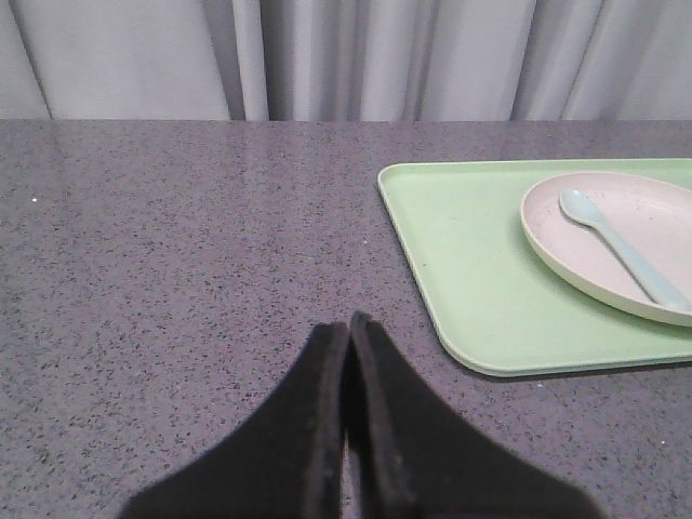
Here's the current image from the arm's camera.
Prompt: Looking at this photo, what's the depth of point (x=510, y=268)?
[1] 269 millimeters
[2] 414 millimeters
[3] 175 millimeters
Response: [2]

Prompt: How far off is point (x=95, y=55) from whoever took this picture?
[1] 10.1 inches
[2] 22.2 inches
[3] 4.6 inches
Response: [2]

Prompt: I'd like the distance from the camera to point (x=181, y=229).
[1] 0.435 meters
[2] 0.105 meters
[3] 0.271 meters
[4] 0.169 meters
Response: [1]

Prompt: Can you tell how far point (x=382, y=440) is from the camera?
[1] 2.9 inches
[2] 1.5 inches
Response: [1]

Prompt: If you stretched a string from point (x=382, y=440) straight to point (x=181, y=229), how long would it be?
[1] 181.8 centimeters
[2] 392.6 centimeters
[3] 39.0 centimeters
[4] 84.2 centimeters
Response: [3]

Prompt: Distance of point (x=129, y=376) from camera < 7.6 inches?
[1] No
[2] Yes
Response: [1]

